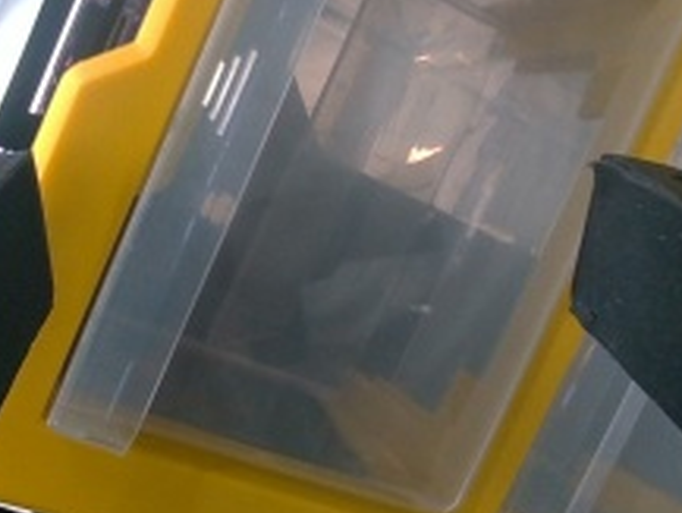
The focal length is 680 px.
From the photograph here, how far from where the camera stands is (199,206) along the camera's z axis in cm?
10.4

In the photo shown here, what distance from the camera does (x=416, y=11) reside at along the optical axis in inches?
4.82

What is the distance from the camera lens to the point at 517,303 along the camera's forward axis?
14.0 cm

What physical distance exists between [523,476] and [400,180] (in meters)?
0.068

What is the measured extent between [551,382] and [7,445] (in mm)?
105

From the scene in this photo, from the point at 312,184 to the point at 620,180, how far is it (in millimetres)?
48

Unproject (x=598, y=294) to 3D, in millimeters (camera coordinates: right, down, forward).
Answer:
(39, 6, 108)

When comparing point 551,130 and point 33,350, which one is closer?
point 33,350

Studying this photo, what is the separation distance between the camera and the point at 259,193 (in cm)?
11.7

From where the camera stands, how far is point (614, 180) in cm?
10.3

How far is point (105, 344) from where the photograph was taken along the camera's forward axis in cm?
10.3

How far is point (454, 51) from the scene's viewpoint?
0.415ft

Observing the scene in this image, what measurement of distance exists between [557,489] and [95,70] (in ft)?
0.398

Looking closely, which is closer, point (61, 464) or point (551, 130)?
point (61, 464)

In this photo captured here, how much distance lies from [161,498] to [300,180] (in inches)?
2.35

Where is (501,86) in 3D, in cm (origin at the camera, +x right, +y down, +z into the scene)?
(2.9, -3.2, 13.1)

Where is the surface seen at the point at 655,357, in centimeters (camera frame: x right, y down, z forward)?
(4.2, 1.3, 9.6)

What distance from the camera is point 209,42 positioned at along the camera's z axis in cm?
10.2

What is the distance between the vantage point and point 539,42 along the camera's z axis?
5.18 inches

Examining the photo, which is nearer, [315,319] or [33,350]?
[33,350]

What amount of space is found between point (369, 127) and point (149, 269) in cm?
4.7

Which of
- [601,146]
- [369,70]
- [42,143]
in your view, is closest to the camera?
[42,143]

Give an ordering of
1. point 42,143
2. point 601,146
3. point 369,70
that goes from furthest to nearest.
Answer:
point 601,146 > point 369,70 > point 42,143
